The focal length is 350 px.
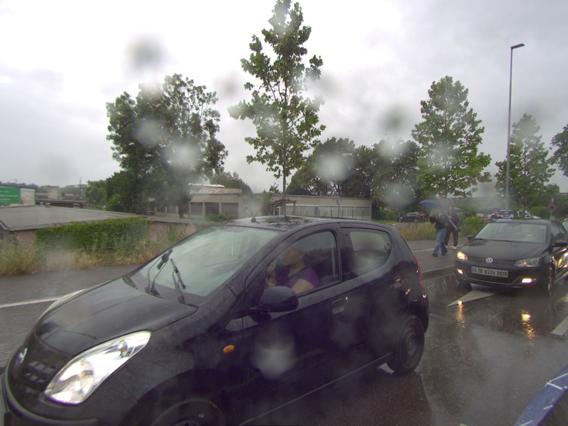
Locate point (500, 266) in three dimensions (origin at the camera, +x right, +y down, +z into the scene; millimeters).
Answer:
(4042, 962, 6729)

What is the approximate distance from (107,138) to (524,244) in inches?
1327

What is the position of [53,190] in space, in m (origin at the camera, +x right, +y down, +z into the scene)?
(-38.68, -3.56, 57.90)

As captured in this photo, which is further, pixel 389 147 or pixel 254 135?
pixel 389 147

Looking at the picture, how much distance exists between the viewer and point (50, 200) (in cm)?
5080

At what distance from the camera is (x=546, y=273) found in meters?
6.54

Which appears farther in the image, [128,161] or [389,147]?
[389,147]

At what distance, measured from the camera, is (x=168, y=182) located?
37.6 m

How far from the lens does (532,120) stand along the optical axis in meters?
27.8

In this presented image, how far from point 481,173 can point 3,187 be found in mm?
53265

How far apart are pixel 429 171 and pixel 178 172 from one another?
23.7 metres

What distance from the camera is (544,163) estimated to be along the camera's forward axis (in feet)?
91.0

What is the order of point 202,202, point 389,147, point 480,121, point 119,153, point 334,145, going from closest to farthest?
point 480,121 → point 119,153 → point 202,202 → point 389,147 → point 334,145

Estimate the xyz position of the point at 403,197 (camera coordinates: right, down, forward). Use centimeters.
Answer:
(2044, -265, 6118)

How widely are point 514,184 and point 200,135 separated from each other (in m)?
30.2

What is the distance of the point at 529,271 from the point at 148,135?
31355 millimetres

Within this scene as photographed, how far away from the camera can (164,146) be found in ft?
112

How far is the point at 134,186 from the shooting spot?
32987mm

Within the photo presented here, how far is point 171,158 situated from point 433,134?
76.1 ft

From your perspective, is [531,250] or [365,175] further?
[365,175]

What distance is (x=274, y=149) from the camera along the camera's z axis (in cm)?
1382

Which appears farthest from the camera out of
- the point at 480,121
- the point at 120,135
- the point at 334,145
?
the point at 334,145

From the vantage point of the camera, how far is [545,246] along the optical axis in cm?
683
